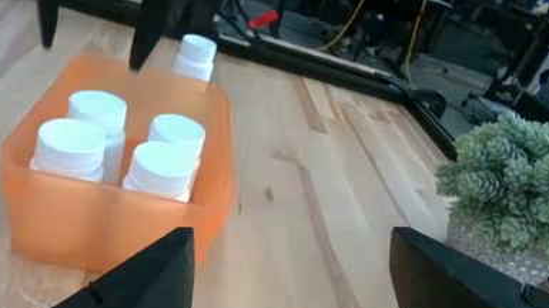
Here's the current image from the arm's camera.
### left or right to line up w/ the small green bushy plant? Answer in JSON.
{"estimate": "right"}

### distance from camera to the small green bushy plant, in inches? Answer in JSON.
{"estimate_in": 13.3}

